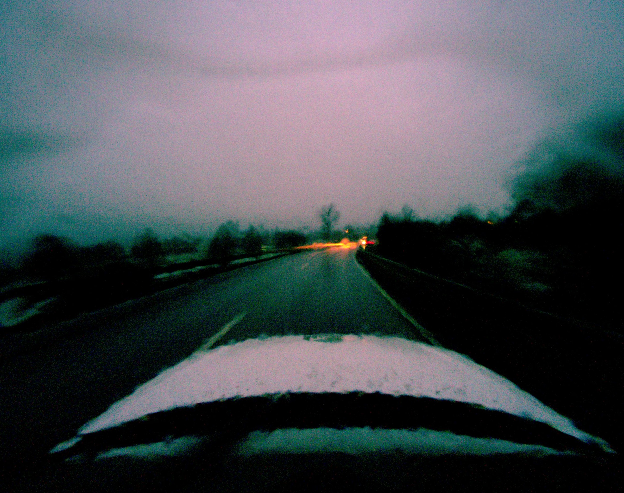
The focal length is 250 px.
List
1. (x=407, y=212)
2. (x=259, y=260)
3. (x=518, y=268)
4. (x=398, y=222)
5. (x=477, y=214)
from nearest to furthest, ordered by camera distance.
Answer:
1. (x=518, y=268)
2. (x=259, y=260)
3. (x=477, y=214)
4. (x=398, y=222)
5. (x=407, y=212)

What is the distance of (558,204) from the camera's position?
23.7 ft

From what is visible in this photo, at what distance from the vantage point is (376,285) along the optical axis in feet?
28.0

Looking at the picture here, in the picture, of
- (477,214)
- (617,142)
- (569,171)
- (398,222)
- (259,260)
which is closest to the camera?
(617,142)

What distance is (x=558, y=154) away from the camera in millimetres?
7055

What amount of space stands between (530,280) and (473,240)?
13.6 m

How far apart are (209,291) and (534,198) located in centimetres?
1031

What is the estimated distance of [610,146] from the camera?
6.12 metres

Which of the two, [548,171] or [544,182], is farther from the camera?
[548,171]

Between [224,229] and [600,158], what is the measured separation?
8111 centimetres

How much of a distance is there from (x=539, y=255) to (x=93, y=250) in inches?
1689

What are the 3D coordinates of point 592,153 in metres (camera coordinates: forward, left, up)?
(6.06, -7.04, 2.30)

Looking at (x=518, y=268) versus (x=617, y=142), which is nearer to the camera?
(x=617, y=142)

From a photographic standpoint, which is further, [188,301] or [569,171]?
[569,171]

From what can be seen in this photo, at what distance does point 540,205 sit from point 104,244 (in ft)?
140

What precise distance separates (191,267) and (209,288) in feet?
10.3

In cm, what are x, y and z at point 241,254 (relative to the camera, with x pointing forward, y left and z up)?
(1602, 439, -48)

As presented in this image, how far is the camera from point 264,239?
20861mm

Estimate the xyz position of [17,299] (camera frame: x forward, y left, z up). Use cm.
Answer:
(489, 546, -96)

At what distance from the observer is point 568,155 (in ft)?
23.8

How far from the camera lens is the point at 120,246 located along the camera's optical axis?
113 ft

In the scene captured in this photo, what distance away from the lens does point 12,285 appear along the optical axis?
4.82 m

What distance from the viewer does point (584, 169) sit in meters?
6.53
